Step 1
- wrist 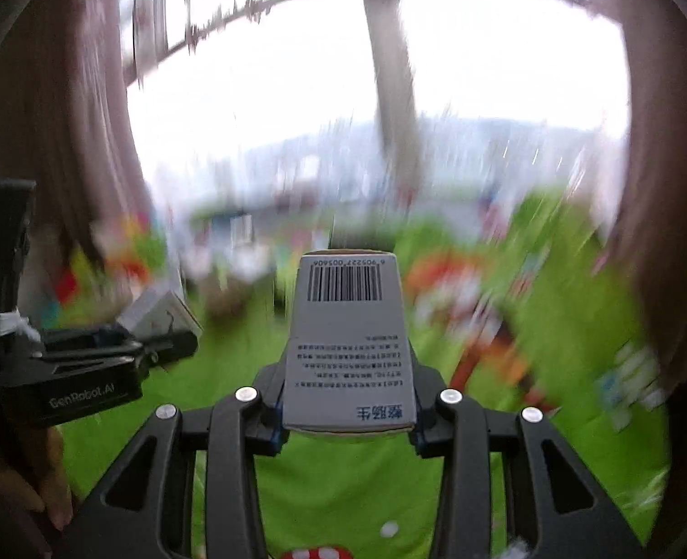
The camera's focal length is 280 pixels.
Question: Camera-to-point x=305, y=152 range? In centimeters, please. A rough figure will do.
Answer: Approximately 56cm

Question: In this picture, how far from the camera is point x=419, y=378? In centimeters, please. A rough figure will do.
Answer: Approximately 9cm

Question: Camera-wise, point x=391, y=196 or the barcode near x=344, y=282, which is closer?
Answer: The barcode near x=344, y=282

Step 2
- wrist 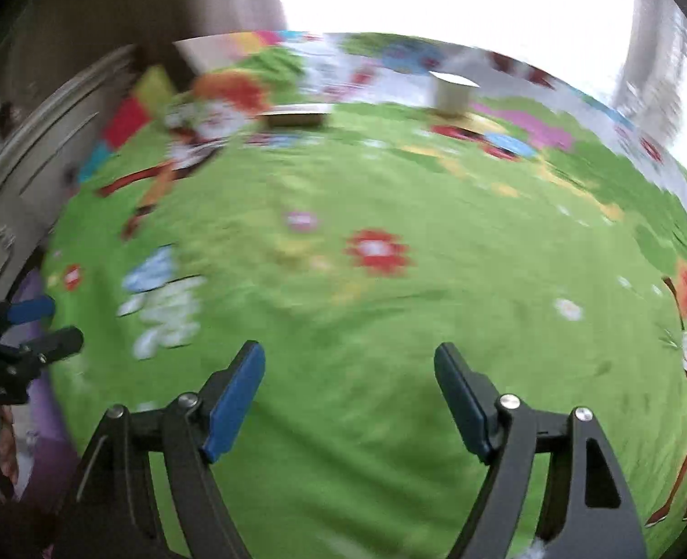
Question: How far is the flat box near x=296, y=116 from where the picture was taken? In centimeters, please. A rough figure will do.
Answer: Approximately 27cm

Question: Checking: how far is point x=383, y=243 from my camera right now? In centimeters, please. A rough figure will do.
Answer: Approximately 17cm

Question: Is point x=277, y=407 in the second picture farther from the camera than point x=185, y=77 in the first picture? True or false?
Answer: False

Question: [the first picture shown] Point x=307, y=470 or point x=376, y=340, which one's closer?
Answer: Point x=376, y=340

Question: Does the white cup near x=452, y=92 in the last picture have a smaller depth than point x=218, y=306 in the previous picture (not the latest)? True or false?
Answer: True

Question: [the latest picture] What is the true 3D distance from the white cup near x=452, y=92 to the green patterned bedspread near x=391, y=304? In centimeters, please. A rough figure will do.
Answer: Approximately 25cm

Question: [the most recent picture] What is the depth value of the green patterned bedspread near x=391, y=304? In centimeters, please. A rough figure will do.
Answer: Approximately 14cm

